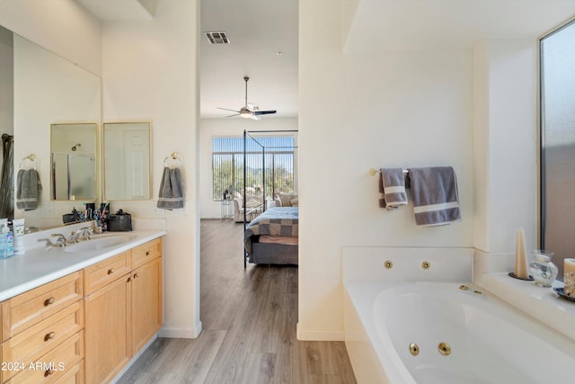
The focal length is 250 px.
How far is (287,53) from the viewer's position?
3.81 meters

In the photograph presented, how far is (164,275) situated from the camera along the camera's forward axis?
2.07 m

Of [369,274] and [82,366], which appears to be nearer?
[82,366]

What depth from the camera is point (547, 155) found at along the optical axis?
1.73 m

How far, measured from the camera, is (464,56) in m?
1.93

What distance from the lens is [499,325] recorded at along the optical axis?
1.42 meters

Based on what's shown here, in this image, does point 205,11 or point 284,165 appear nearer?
point 205,11

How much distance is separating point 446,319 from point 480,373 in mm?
297

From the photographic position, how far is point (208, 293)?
2.85 meters

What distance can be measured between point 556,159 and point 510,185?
11.5 inches

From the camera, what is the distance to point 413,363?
1.52 metres

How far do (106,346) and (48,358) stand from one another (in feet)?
1.23

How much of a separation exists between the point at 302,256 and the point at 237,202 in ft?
17.7

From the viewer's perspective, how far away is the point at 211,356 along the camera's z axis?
5.95ft

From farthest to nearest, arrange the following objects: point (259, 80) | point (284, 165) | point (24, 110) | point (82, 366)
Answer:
point (284, 165) > point (259, 80) > point (24, 110) > point (82, 366)

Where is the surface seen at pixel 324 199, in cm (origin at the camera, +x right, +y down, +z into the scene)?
(30, 6, 202)

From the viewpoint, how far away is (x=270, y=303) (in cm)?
261

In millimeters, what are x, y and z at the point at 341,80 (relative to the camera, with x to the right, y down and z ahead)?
(436, -893, 1991)

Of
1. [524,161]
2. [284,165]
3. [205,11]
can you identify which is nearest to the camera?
[524,161]

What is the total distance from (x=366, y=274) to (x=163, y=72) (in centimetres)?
235

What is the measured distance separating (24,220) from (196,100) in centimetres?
138

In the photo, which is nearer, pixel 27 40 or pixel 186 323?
pixel 27 40

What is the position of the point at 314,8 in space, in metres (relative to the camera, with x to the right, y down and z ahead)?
(0.22, -1.48, 2.01)
